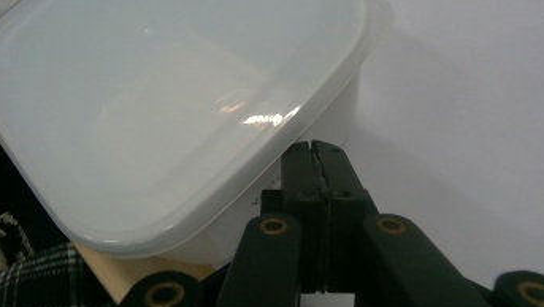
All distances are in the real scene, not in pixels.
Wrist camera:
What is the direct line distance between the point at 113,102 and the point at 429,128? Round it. roughly 13 cm
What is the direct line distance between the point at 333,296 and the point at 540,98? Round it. roughly 12 cm
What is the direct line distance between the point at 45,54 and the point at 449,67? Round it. roughly 17 cm
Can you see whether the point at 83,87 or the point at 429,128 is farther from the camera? the point at 429,128
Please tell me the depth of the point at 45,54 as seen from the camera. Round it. roughly 11 cm
